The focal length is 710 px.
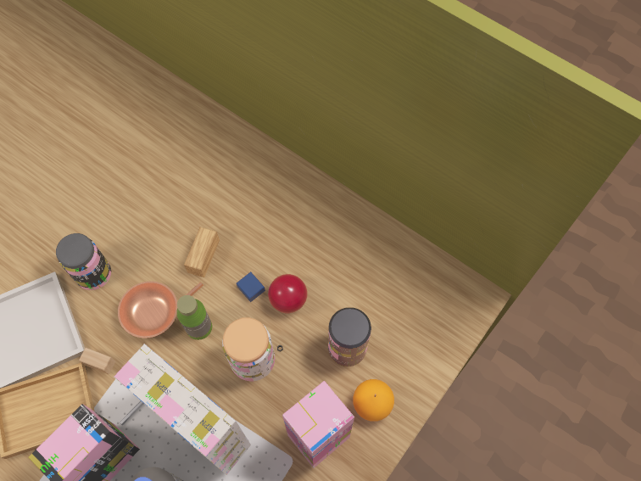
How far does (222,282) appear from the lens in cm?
125.3

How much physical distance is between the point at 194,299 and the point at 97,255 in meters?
0.197

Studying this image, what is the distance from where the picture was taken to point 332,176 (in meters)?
1.335

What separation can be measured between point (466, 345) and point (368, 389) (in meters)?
0.203

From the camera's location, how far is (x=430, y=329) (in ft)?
3.993

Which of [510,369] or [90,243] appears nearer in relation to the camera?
[90,243]

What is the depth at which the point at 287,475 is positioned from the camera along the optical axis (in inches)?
44.10

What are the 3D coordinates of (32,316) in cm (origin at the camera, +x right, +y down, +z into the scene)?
(-49.4, 13.1, 122.5)

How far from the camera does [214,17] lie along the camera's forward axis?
1152 mm

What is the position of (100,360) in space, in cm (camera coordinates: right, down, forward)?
(-36.0, 19.7, 116.5)

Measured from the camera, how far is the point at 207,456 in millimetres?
925

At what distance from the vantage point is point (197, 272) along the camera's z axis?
1.242 metres

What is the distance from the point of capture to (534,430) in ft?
6.100

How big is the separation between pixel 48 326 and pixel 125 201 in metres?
0.262

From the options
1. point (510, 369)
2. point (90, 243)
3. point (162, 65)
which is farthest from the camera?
point (510, 369)

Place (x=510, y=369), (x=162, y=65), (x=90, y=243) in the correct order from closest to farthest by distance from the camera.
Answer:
1. (x=90, y=243)
2. (x=162, y=65)
3. (x=510, y=369)

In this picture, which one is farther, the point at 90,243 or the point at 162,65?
the point at 162,65

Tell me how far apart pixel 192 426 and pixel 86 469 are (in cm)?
18.9

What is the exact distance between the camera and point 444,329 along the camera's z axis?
121.7 cm

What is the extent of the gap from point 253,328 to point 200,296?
0.631 feet

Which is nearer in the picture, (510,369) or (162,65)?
(162,65)

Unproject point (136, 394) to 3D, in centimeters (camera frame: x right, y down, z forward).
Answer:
(-24.6, 20.6, 94.9)

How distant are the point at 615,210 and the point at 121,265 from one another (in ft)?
4.958
